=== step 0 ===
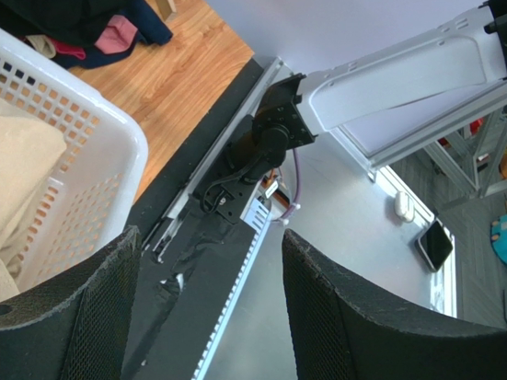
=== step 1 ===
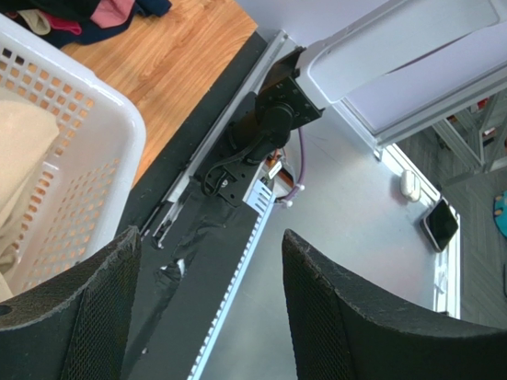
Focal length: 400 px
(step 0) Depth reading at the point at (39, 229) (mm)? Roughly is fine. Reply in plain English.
The estimated depth of the point at (39, 229) from the camera is 360 millimetres.
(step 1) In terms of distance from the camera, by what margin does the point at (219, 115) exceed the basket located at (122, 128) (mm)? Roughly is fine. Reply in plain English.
The depth offset of the point at (219, 115) relative to the basket located at (122, 128) is 247 millimetres.
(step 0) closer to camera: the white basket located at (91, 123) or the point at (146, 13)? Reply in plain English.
In the depth comparison of the white basket located at (91, 123) and the point at (146, 13), the closer one is the white basket located at (91, 123).
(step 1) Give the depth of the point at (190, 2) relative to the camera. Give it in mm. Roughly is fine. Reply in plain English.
The distance from the camera to the point at (190, 2) is 616 millimetres.
